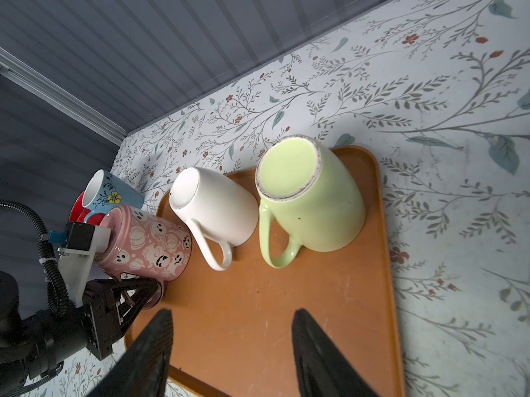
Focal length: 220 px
If the hand keeps moving straight where it points, how far until the fingertips are level with the pink mug located at (147, 246)?
1: 18.2 centimeters
2: 5.4 centimeters
3: 2.9 centimeters
4: 9.9 centimeters
Answer:
1
Exercise: find the lateral displacement from the fingertips to the pink mug located at (147, 246).
1: 12.3 centimeters left
2: 12.3 centimeters right
Answer:
1
